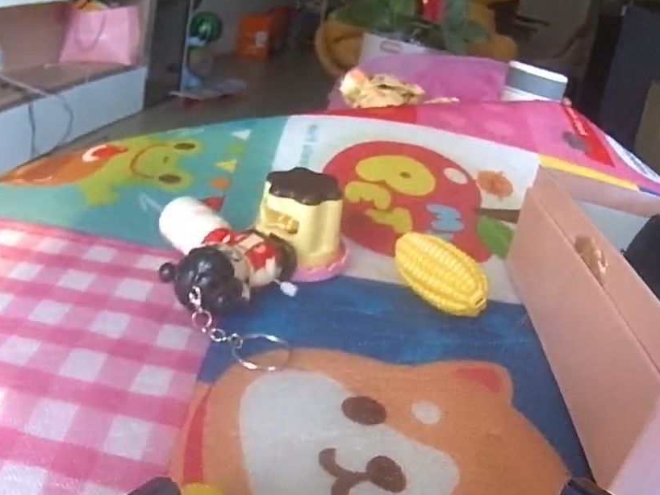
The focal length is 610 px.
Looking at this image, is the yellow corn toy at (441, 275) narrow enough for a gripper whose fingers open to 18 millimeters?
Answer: No.
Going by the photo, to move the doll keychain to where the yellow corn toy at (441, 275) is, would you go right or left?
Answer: right
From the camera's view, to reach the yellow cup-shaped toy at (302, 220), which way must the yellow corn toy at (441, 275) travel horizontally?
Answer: left
